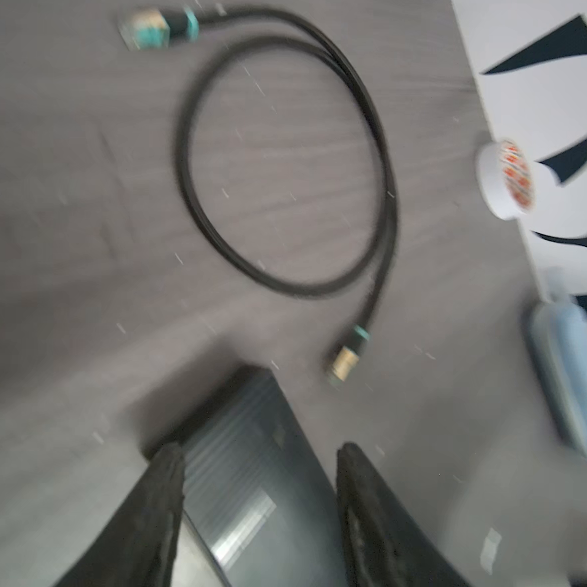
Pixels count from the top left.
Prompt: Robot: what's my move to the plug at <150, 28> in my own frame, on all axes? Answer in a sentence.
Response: The plug at <150, 28> is 5.6 centimetres to the left, 11.8 centimetres up and 16.1 centimetres forward.

